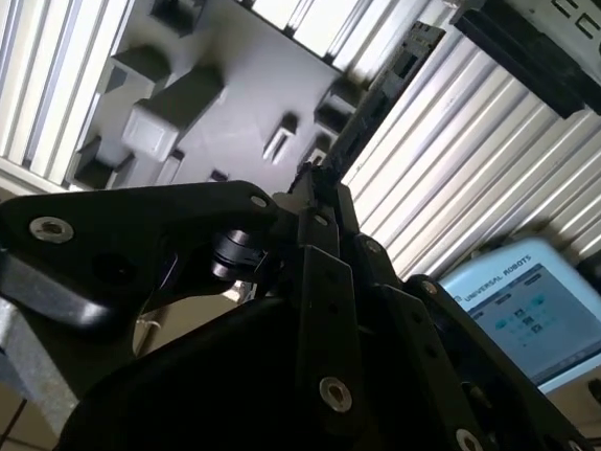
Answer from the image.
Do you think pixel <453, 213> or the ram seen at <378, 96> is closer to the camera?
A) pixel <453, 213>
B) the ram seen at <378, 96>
B)
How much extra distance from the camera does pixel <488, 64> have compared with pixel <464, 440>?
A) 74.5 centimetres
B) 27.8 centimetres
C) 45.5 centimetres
B)
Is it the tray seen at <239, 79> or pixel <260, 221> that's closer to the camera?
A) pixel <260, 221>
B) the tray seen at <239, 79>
A)
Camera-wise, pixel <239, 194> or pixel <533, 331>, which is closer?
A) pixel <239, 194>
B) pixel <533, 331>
A)
